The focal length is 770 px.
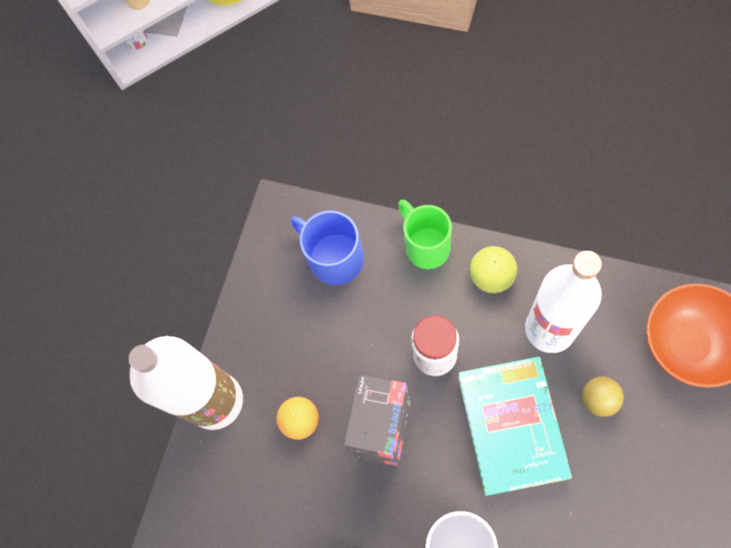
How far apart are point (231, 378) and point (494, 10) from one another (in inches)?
61.25

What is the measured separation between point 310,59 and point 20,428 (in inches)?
50.74

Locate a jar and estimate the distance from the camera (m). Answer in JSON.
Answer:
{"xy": [435, 345], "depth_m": 1.050}

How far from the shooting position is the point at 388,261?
122.4 cm

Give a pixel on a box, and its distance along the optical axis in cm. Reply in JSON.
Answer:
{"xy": [377, 420], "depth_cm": 96.6}

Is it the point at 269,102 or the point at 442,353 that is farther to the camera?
the point at 269,102

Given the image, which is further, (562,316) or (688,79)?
(688,79)

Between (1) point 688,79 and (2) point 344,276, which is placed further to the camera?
(1) point 688,79

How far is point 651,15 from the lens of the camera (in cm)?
219.8

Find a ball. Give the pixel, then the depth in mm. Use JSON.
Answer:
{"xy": [602, 396], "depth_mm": 1074}

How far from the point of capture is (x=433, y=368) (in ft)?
3.614

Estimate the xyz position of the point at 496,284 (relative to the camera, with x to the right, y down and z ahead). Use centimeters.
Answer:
(19.6, 1.6, 114.3)

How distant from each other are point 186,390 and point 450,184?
1.289 m

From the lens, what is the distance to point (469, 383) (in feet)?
3.666

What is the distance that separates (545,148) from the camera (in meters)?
2.095

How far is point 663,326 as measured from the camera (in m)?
1.145

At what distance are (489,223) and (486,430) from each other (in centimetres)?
102.4

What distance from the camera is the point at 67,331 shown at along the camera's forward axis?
204.4 cm

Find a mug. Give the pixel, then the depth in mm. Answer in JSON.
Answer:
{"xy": [426, 234], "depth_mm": 1229}

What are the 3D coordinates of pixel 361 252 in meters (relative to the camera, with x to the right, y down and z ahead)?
(-0.006, -0.033, 1.189)

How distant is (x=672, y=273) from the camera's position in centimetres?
117.8
